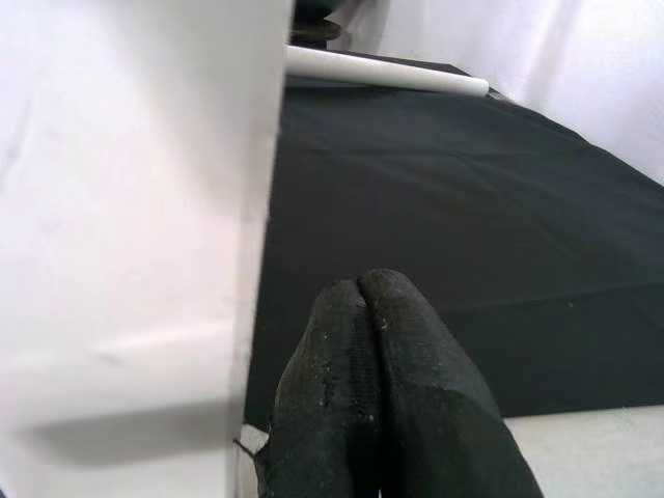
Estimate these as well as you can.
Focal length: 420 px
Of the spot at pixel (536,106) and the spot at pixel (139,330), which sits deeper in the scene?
The spot at pixel (536,106)

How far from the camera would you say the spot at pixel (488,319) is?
About 9.7 inches

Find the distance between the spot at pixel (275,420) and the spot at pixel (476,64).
About 32.4 inches

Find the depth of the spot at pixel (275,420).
About 2.5 inches

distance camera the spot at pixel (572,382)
About 8.5 inches

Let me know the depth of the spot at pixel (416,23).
About 35.1 inches

